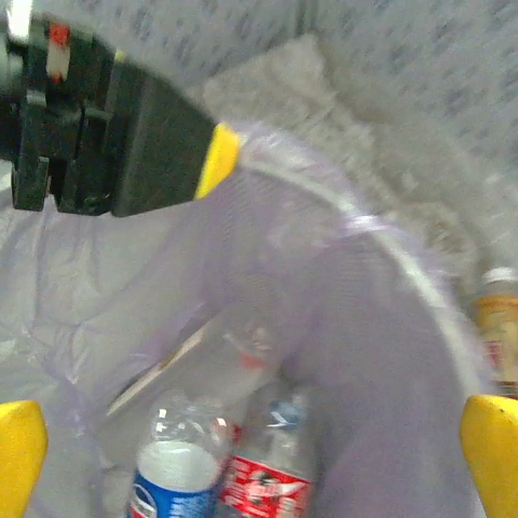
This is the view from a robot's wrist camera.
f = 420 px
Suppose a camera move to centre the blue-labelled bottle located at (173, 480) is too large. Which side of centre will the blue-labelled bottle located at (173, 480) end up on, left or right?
right
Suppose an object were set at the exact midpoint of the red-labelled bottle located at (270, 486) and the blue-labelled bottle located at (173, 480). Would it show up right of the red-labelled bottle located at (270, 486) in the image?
no
